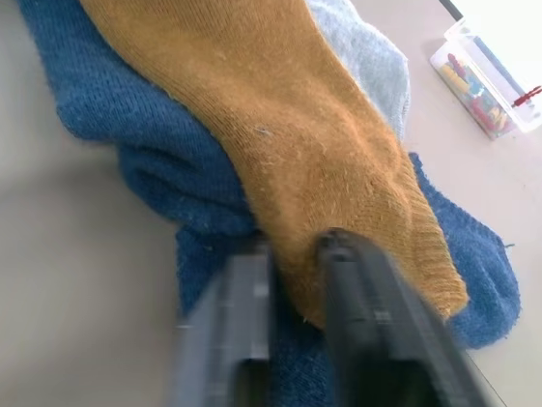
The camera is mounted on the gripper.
I want to know how far the spot at pixel <187, 305> is from the camera. Answer: About 9.5 centimetres.
please estimate depth for the mustard sock seen at <274, 113> Answer: Maybe 10.3 centimetres.
How far into the scene is the spot at pixel <361, 231>, counting from the camera? Answer: Close to 10.8 centimetres.
Say the depth of the spot at pixel <41, 148>. Answer: The spot at pixel <41, 148> sits about 11.0 centimetres away.
How far from the camera would you say the spot at pixel <7, 224> is? Answer: 9.8 centimetres, roughly.
Between the spot at pixel <153, 183> and the mustard sock seen at <274, 113>, what's the distance? Answer: Straight line: 3.7 centimetres.
